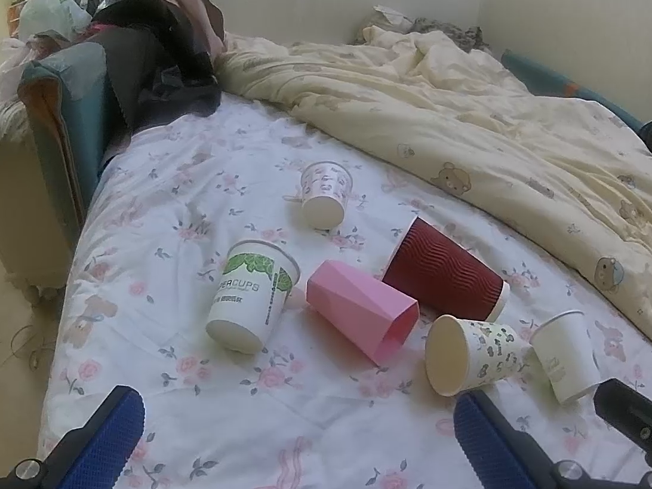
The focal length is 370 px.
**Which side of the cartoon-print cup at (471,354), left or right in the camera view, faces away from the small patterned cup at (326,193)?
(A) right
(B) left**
(A)

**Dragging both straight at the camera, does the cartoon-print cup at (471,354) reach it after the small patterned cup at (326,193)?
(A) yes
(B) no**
(B)

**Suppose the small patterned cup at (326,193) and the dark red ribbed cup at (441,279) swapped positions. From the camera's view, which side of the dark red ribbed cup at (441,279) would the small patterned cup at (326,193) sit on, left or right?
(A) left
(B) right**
(B)

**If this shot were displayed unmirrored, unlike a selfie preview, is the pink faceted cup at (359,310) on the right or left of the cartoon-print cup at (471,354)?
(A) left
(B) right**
(A)

